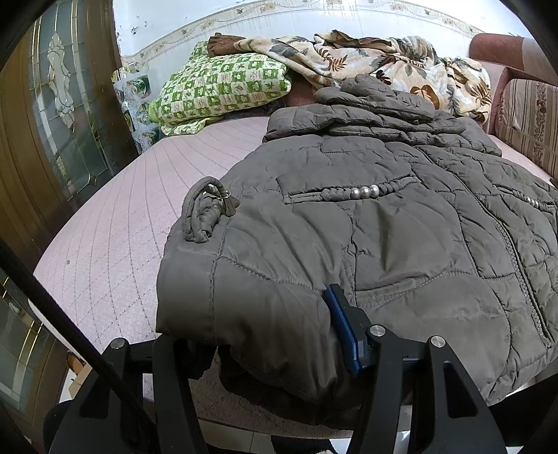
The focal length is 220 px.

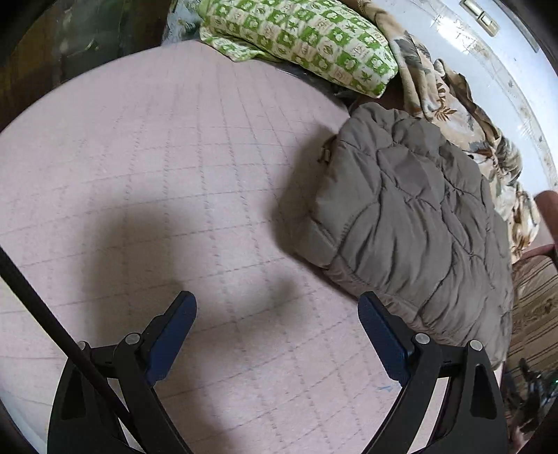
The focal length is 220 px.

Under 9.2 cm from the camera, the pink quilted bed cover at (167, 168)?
no

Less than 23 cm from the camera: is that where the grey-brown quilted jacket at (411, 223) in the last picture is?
yes

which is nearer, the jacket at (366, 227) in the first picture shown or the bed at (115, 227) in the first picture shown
jacket

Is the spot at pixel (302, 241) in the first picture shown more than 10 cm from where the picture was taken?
yes

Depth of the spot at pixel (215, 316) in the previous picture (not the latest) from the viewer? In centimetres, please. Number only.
6.9

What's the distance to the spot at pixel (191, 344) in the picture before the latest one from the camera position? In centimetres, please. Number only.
7.1

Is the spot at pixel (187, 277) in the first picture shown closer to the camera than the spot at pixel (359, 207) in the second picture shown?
yes

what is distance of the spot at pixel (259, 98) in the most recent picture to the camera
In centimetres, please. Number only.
31.3

